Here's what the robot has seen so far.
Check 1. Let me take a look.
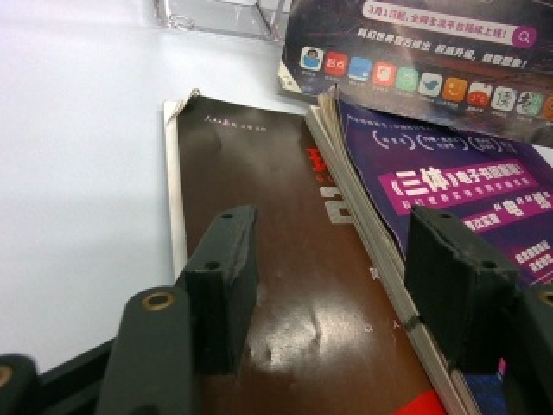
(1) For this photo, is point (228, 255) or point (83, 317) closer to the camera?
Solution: That would be point (228, 255).
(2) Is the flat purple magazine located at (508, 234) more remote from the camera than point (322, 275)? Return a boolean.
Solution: True
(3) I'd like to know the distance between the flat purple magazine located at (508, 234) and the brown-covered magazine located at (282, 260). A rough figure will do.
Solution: roughly 13 centimeters
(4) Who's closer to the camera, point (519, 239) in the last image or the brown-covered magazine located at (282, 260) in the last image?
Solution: I'd say the brown-covered magazine located at (282, 260) in the last image.
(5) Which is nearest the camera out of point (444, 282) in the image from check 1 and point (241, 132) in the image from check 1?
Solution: Point (444, 282) in the image from check 1 is closer.
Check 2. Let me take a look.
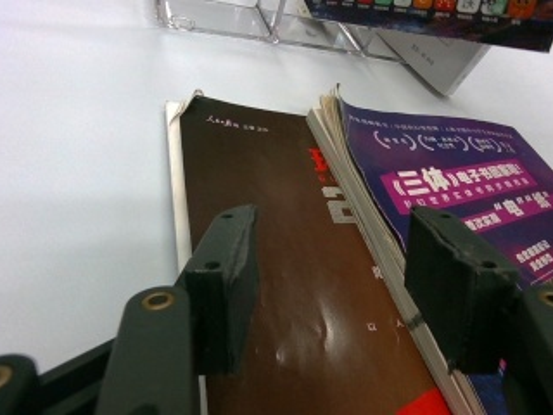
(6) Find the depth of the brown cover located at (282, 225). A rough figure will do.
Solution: 16 centimeters, roughly.
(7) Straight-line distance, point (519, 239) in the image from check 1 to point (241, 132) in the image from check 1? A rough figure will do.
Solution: Best guess: 16 centimeters.
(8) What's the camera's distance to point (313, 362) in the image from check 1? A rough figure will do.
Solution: 13 centimeters.
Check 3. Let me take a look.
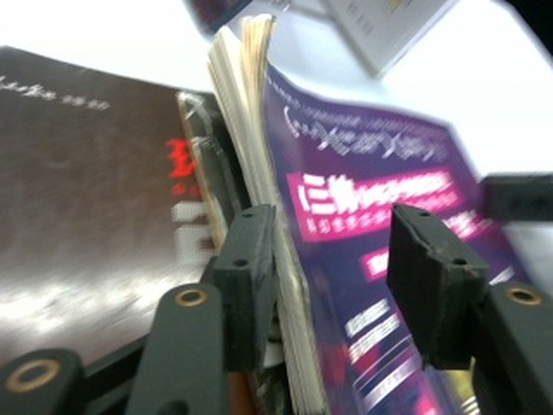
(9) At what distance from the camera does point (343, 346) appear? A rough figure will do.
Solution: I'd estimate 12 centimeters.
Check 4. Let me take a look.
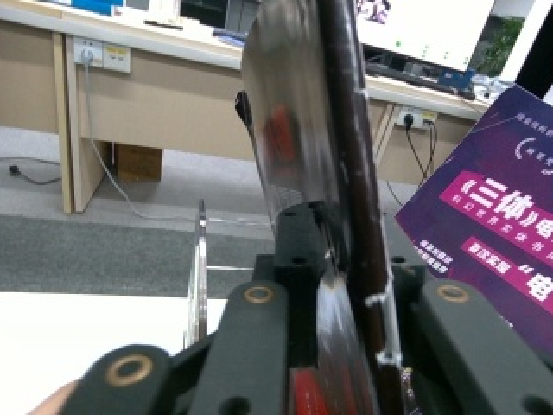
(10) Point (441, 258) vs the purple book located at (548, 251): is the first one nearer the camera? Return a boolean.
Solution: False
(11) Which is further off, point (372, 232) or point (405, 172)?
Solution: Point (405, 172) is the farther one.
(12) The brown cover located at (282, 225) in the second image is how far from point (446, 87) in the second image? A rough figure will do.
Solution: Close to 21 centimeters.
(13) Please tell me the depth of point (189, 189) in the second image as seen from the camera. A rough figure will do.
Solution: Estimated at 16 centimeters.
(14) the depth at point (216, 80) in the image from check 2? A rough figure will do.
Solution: Estimated at 23 centimeters.
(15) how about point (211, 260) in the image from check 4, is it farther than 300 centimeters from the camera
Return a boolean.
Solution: False
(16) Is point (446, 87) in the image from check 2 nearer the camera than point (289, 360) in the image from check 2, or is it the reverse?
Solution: Pretty sure it's point (289, 360) in the image from check 2.
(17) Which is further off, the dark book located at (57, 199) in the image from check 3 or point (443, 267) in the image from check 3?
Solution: The dark book located at (57, 199) in the image from check 3, by depth.
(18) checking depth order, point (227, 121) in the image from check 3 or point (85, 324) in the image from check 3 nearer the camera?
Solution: Going with point (85, 324) in the image from check 3.
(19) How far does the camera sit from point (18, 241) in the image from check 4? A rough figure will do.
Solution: Estimated at 134 centimeters.
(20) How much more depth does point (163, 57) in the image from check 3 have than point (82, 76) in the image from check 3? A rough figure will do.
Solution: Around 3 centimeters deeper.
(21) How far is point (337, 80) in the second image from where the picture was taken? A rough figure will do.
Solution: Estimated at 27 centimeters.
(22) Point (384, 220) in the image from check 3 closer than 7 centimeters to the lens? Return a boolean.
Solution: False
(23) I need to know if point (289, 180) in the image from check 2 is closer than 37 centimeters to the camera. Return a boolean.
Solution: True
